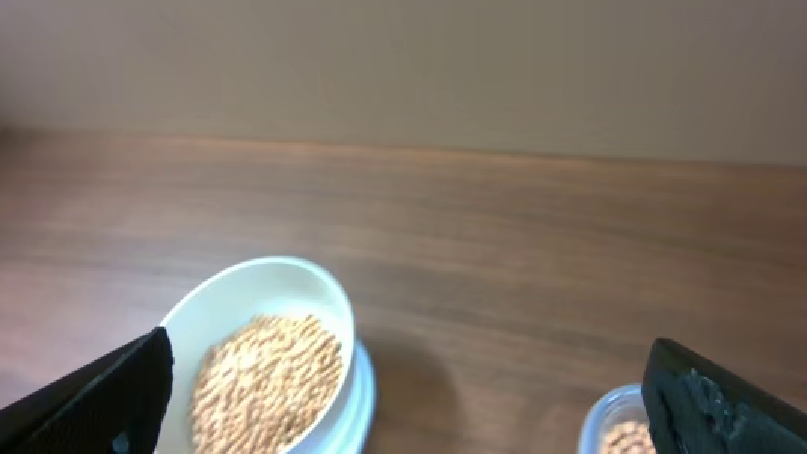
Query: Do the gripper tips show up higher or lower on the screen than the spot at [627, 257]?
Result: lower
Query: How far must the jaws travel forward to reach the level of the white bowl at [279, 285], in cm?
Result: 27.8 centimeters
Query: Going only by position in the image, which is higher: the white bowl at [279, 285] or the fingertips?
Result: the white bowl at [279, 285]
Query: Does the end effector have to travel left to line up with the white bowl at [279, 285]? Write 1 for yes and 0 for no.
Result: 1
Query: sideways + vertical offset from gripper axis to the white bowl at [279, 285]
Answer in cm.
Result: left: 11.6 centimeters; down: 18.9 centimeters
